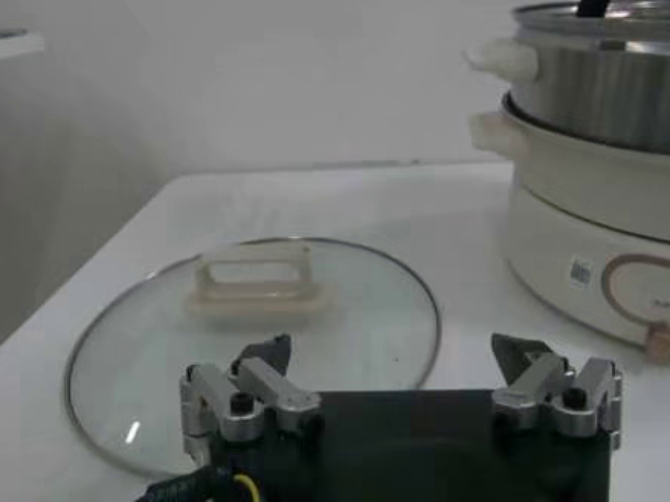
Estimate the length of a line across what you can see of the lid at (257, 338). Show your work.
Actual size ~ 28.4 cm
Endpoints: (67, 409), (419, 279)
Size in pixels = sqrt((419 - 67)**2 + (409 - 279)**2) = 375 px
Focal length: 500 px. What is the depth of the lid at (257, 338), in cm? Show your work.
Distance = focal length * actual size / size in pixels = 500 * 28.4 / 375 = 37.9 cm
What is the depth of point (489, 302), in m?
0.42
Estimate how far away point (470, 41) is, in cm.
65.8
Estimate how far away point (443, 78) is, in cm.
68.0
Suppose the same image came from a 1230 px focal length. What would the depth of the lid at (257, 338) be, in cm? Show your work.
Distance = focal length * actual size / size in pixels = 1230 * 28.4 / 375 = 93.2 cm
